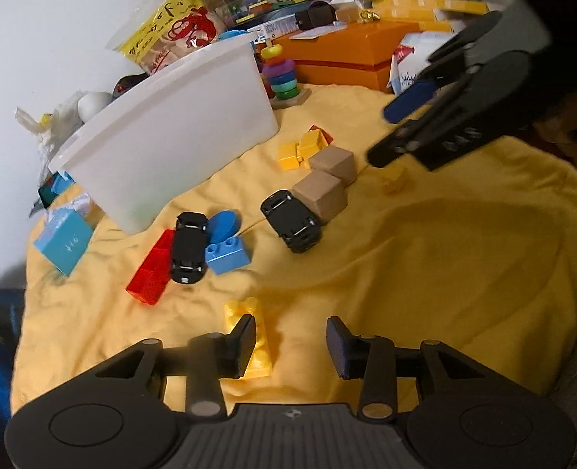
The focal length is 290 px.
Which is further off, pixel (232, 85) or pixel (373, 256)?
Answer: pixel (232, 85)
What is the true 3D distance from pixel (232, 85) to pixel (195, 161)?
Answer: approximately 9.7 cm
Could you estimate how far pixel (101, 56) is from the camera?
Answer: approximately 53.7 cm
Tell me whether pixel (195, 161) is closer to the camera than pixel (130, 136). Reply YES or NO.
Answer: NO
Please determine how far apart pixel (237, 214) and pixel (373, 256) are.
Answer: approximately 13.9 cm
how far away is pixel (130, 136) from pixel (101, 56)
Answer: approximately 57.8 cm
pixel (237, 214) or pixel (311, 276) nearer to camera
Answer: pixel (311, 276)
